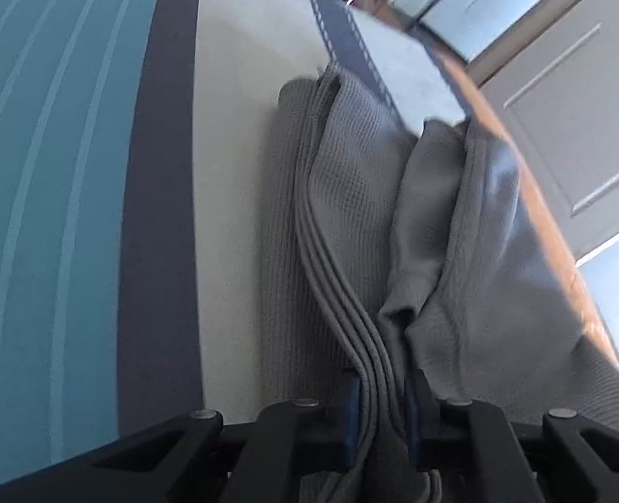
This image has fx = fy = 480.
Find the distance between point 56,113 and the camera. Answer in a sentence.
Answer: It's about 0.196 m away.
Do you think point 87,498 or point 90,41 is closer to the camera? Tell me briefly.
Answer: Point 87,498.
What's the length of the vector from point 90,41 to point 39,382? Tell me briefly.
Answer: Close to 0.191 m.
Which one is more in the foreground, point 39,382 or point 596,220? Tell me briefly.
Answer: Point 39,382.
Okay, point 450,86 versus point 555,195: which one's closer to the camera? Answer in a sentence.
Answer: The nearer one is point 450,86.
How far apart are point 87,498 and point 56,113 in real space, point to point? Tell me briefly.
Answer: approx 0.188 m
